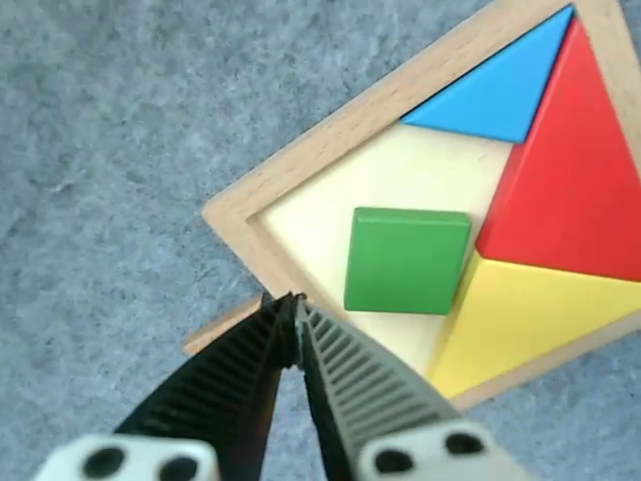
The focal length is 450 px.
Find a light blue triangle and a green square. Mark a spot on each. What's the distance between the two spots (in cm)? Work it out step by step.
Light blue triangle: at (501, 90), depth ≈ 11.9 cm
Green square: at (405, 260), depth ≈ 14.1 cm
Offset across the image ≈ 5.0 cm
Depth offset = 14.1 − 11.9 = 2.2 cm
Straight-line distance = √(offset across the image² + depth offset²) = √(5.0² + 2.2²) = 5.5 cm
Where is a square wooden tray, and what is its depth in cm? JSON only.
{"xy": [331, 130], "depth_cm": 12.4}
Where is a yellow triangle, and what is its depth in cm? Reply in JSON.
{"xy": [531, 312], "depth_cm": 15.2}
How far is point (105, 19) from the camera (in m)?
0.120
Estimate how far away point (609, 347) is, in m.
0.170
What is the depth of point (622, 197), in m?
0.133
